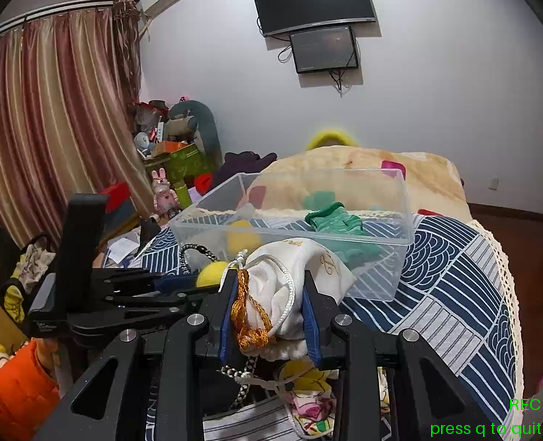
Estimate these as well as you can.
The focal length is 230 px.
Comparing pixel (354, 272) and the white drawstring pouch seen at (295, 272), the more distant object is pixel (354, 272).
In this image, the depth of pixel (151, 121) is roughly 165 cm.
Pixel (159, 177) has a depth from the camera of 103 cm.
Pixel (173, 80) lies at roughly 158 cm from the camera.
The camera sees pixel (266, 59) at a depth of 126 cm.
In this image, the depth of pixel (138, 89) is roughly 163 cm.
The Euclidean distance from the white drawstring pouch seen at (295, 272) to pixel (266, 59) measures 162 cm.
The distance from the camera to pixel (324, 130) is 142 cm.
